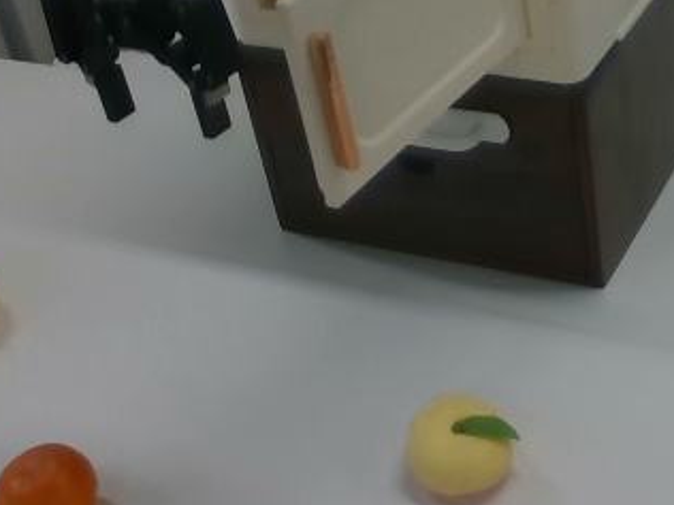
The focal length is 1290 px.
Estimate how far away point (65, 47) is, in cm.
89.1
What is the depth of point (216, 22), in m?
0.82
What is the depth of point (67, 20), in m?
0.88
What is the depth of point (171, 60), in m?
0.83
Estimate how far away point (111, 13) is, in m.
0.85
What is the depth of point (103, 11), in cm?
84.4
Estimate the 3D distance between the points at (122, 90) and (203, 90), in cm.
9.8
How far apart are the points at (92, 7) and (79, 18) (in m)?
0.04
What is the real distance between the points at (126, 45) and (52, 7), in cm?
6.5
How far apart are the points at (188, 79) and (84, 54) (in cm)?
9.5
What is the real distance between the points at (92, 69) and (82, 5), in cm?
4.9
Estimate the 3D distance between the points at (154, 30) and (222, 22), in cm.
4.7
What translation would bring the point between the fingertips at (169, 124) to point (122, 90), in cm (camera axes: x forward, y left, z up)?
1.7, 3.7, 2.5
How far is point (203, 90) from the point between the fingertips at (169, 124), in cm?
6.3
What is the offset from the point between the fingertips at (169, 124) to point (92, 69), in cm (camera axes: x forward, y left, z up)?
-0.8, 5.1, 3.8
